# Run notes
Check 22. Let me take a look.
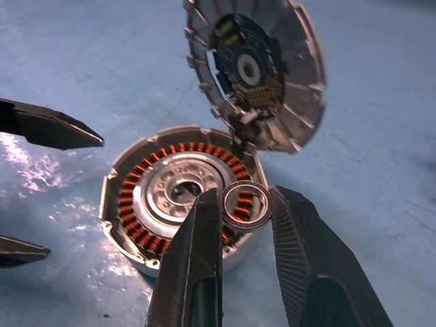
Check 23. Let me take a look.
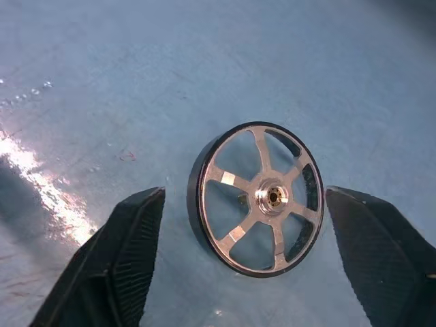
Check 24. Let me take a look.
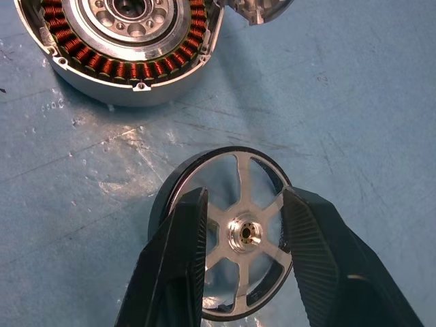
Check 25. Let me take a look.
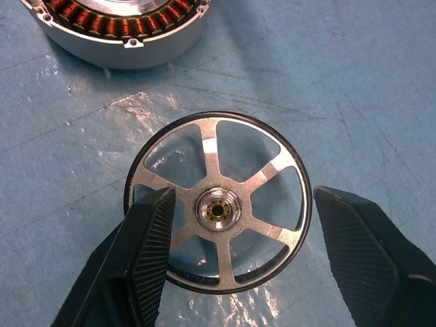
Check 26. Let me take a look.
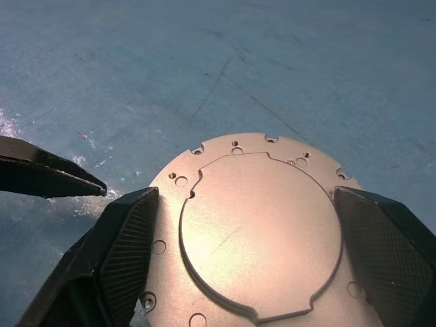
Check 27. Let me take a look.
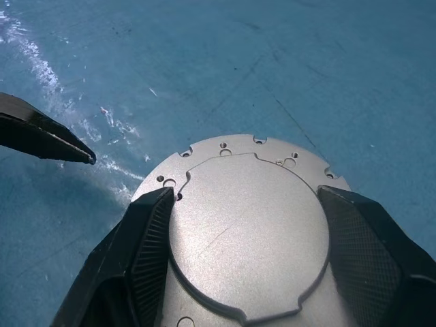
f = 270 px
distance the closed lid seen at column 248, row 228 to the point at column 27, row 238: 12 cm
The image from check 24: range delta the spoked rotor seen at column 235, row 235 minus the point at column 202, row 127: -4 cm
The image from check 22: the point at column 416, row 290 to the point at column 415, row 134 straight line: 12 cm
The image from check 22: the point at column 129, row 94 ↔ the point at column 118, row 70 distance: 5 cm
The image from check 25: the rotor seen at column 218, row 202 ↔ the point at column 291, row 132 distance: 7 cm
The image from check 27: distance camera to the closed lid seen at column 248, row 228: 9 cm
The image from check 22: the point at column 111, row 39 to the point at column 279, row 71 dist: 30 cm
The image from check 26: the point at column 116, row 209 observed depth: 8 cm
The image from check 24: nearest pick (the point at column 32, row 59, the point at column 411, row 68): the point at column 32, row 59
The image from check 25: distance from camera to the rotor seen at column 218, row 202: 11 cm
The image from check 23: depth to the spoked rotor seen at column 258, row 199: 15 cm
